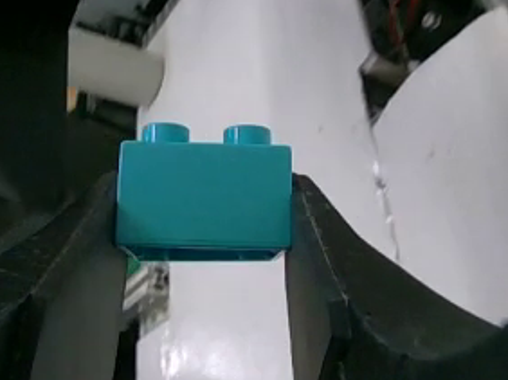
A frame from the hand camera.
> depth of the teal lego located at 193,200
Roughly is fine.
13 cm.
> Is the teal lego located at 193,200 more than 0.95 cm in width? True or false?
True.
